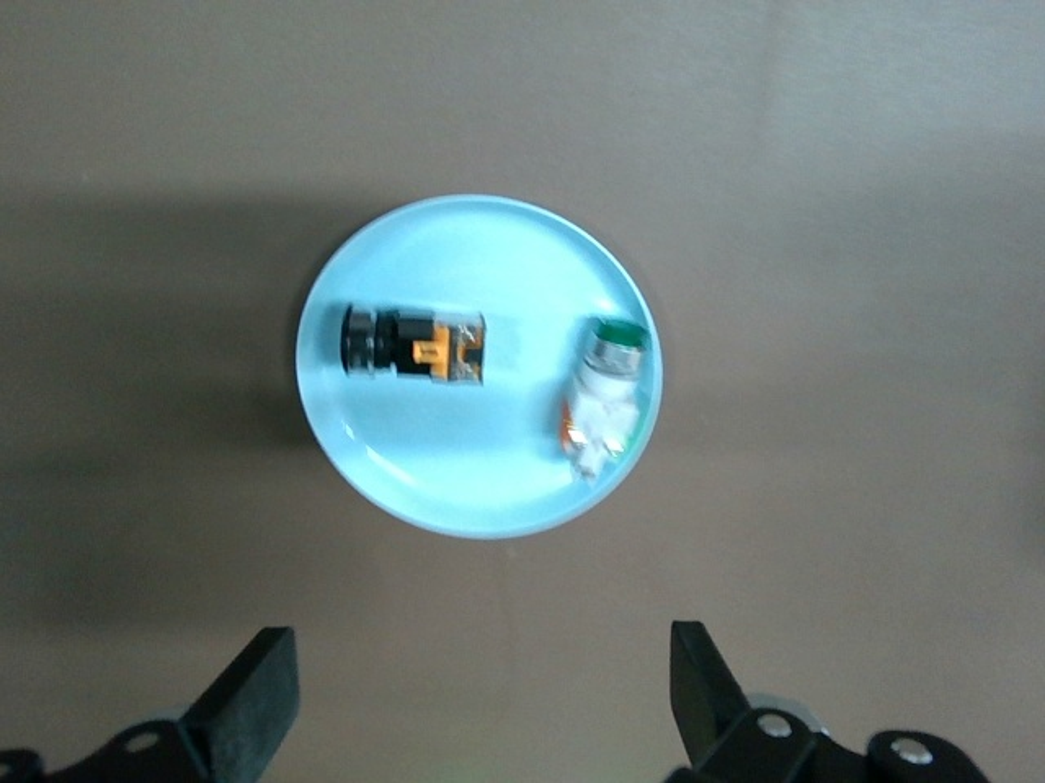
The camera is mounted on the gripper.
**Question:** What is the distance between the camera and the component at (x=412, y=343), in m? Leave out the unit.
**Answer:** 0.297

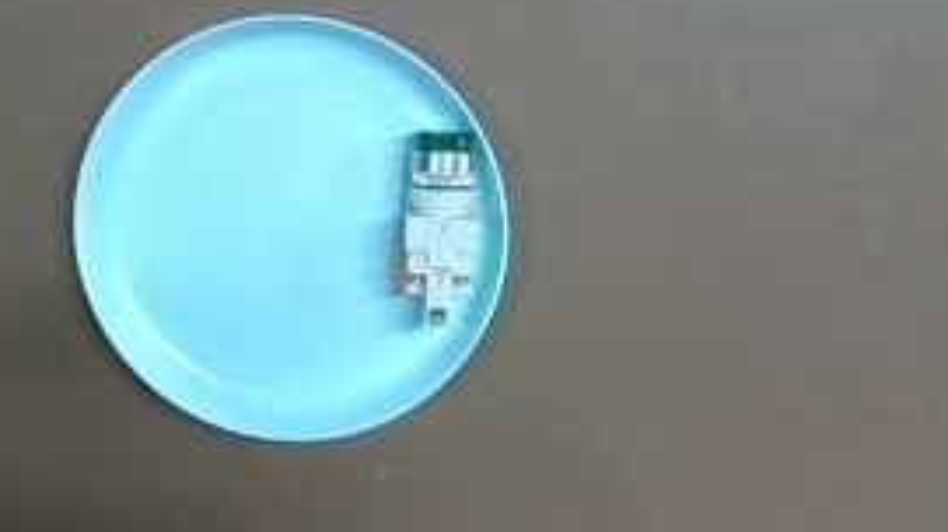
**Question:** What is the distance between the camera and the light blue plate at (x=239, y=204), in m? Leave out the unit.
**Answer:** 0.587

